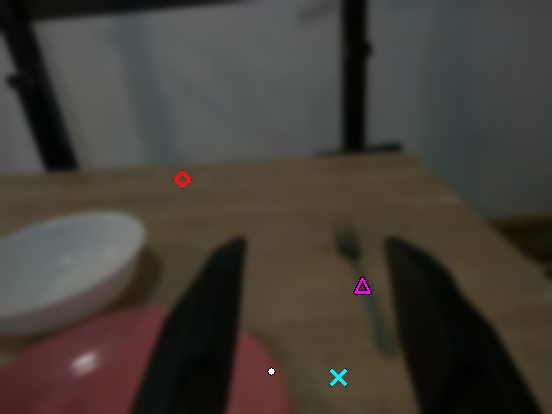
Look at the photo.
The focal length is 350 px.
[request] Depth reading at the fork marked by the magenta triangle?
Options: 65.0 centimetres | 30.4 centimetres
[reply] 30.4 centimetres
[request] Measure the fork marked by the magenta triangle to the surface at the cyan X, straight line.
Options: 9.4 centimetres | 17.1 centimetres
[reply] 9.4 centimetres
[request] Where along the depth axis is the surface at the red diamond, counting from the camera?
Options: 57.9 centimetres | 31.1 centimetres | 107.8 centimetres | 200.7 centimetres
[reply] 57.9 centimetres
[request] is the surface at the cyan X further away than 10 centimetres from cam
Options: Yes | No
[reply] Yes
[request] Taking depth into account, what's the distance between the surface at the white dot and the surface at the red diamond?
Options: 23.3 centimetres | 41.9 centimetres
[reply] 41.9 centimetres
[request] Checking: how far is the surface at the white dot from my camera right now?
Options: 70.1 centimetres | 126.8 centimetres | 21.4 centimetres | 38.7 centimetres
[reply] 21.4 centimetres
